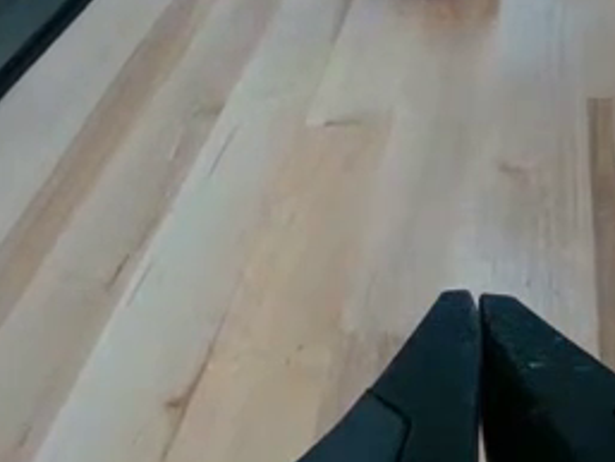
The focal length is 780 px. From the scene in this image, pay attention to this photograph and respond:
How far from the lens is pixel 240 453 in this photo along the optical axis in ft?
0.81

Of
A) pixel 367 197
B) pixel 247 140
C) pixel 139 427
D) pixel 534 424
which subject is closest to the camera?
pixel 534 424

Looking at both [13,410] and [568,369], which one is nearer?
[568,369]

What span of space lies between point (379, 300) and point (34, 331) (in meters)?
0.13

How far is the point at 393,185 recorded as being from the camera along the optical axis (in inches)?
12.79

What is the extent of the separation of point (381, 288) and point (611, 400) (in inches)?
8.38

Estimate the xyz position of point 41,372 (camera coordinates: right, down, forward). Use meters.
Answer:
(-0.093, 0.050, 0.295)

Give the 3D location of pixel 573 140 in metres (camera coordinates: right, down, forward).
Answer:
(0.113, -0.039, 0.318)

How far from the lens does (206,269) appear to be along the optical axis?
31.5 cm

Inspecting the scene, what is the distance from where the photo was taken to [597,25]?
380mm

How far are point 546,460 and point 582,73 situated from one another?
315 millimetres

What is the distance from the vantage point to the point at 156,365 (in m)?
0.28

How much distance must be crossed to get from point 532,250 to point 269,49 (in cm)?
21.8

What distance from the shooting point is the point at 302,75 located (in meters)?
0.41

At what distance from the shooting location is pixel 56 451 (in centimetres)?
26.6

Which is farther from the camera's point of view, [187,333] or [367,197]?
[367,197]

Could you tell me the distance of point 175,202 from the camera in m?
0.35

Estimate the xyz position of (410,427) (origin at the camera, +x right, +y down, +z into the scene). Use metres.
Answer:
(0.009, 0.017, 0.068)

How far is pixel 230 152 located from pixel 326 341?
131 mm

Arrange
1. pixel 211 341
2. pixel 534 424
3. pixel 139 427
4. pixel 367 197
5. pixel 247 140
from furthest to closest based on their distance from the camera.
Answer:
pixel 247 140
pixel 367 197
pixel 211 341
pixel 139 427
pixel 534 424

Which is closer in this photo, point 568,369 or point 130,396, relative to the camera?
point 568,369

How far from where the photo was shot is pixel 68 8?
53.9cm
